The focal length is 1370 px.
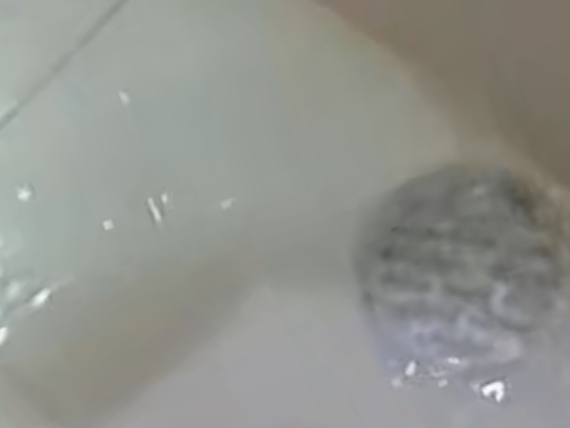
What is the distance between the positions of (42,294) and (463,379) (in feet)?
0.543

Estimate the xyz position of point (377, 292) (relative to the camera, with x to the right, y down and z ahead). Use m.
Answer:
(0.035, 0.030, 0.523)

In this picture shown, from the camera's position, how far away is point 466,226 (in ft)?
1.773

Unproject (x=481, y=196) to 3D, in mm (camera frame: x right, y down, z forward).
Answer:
(77, -7, 548)

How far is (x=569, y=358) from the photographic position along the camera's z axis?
0.521 metres

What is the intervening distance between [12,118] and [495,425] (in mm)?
226

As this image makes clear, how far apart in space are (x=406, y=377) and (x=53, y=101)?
180mm

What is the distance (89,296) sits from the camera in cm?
53.3

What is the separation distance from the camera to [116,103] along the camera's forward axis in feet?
1.819

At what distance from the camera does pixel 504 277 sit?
526 mm

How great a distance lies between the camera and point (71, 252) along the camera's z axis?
21.22 inches

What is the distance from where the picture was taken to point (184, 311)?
1.731 ft

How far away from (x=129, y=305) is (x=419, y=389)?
0.116 meters

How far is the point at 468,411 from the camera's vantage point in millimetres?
516

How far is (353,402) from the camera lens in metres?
0.515

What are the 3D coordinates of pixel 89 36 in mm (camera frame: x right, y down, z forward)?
(-80, -72, 559)
